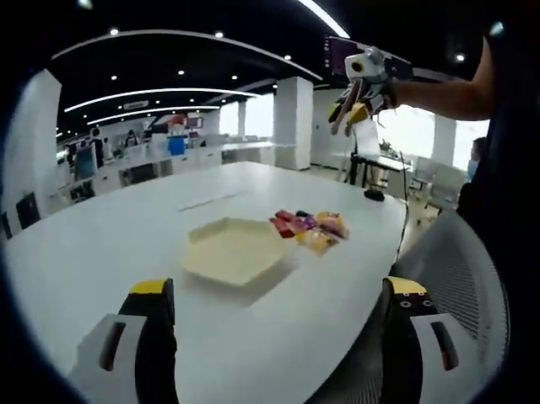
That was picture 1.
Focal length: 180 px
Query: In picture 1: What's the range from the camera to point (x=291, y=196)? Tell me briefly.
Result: The distance from the camera to point (x=291, y=196) is 68.4cm.
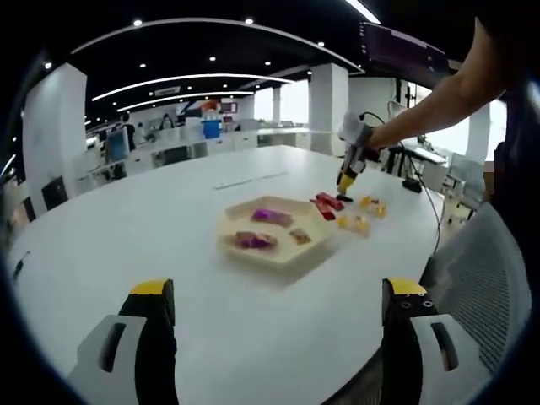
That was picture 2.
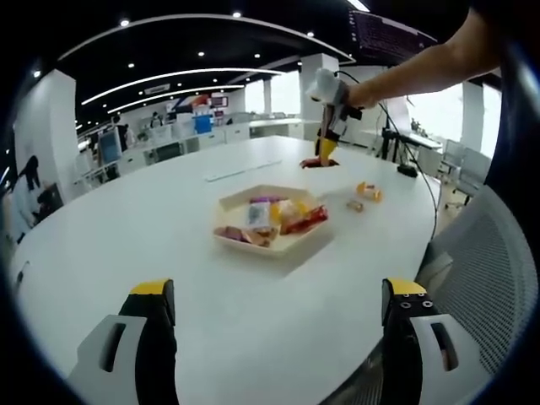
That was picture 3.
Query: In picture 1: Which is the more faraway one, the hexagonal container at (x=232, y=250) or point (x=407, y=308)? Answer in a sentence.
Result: Ranking the hexagonal container at (x=232, y=250) and point (x=407, y=308) by depth, the farther comes out as the hexagonal container at (x=232, y=250).
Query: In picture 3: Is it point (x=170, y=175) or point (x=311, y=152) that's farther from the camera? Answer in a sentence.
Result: Checking point (x=170, y=175) against point (x=311, y=152), the farther from the camera turns out to be point (x=311, y=152).
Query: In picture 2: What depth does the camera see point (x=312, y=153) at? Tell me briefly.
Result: Point (x=312, y=153) is at a depth of 108.4cm.
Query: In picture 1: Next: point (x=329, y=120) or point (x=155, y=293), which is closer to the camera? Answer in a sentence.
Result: Of point (x=329, y=120) and point (x=155, y=293), the lower depth value goes to point (x=155, y=293).
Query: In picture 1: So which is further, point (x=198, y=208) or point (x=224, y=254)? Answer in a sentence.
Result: From the camera's viewpoint, the farther of point (x=198, y=208) and point (x=224, y=254) is point (x=198, y=208).
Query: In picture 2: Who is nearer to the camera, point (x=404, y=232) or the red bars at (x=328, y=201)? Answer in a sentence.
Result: When point (x=404, y=232) and the red bars at (x=328, y=201) are compared by distance to the camera, the closer is point (x=404, y=232).
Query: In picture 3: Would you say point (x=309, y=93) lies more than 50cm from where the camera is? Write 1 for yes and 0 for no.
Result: 0
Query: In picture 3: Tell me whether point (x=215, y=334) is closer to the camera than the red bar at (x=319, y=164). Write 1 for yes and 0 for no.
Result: 1
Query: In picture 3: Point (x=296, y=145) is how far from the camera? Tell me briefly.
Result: The depth of point (x=296, y=145) is 99.7cm.
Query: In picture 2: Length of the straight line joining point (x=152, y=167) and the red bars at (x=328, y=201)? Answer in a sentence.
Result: In the real scene, point (x=152, y=167) and the red bars at (x=328, y=201) are separated by 234.5cm, point to point.
